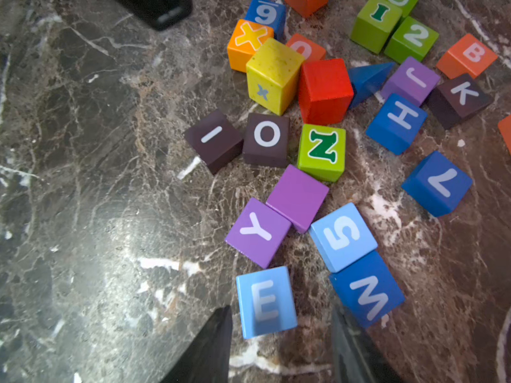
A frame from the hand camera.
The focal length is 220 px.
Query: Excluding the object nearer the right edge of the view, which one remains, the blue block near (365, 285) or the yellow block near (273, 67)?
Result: the yellow block
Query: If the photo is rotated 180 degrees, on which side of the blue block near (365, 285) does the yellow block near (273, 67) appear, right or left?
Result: right
